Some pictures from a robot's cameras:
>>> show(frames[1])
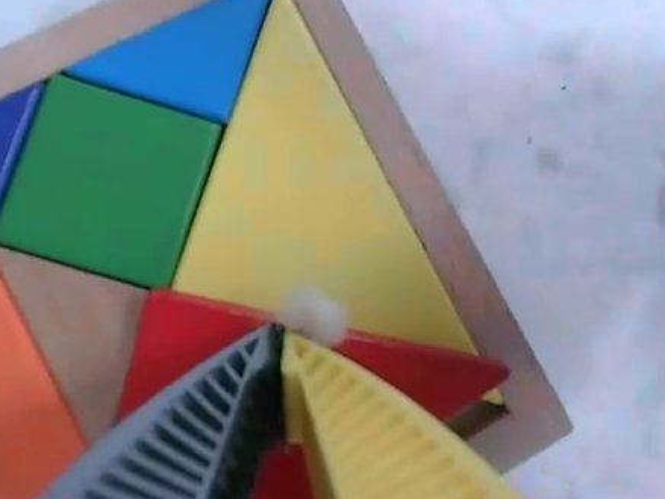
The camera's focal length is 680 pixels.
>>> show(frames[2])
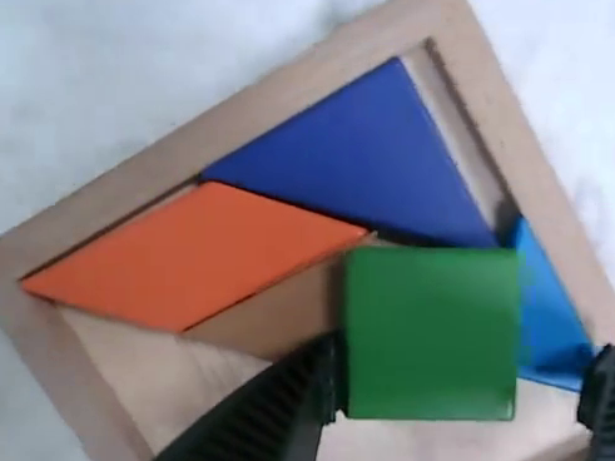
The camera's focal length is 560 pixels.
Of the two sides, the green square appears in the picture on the right.
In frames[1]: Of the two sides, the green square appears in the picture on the left.
